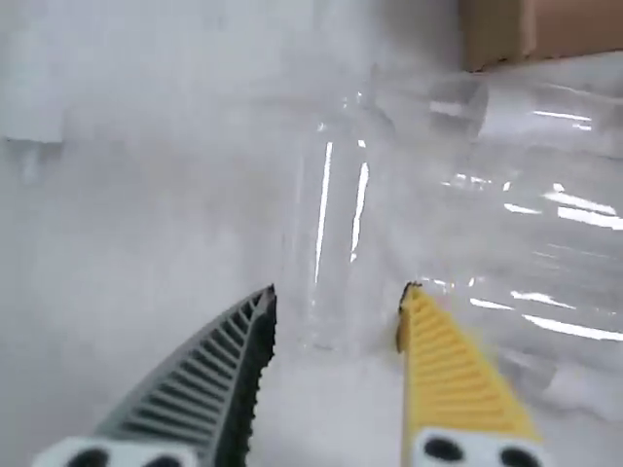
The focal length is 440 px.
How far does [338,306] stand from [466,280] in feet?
0.195

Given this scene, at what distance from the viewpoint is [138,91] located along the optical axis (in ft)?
0.613

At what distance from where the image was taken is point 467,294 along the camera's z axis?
0.657 ft

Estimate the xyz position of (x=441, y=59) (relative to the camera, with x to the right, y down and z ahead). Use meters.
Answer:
(0.052, -0.071, 0.179)

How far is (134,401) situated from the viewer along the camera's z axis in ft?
0.285

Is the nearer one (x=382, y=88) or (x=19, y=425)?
(x=382, y=88)

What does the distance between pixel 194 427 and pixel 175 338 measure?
137 mm

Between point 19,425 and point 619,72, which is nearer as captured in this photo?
point 619,72

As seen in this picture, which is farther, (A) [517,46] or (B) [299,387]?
(B) [299,387]

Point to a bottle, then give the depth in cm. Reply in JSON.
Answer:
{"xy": [336, 215], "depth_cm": 19.5}

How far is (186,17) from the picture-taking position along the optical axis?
0.180 meters

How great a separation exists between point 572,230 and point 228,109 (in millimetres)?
158

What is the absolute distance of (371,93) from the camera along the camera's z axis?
183 millimetres

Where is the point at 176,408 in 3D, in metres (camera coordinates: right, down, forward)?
(-0.026, 0.034, 0.085)

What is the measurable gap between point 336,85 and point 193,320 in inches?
4.92

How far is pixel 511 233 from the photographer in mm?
194

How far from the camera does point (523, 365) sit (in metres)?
0.206

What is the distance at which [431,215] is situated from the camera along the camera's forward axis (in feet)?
0.635
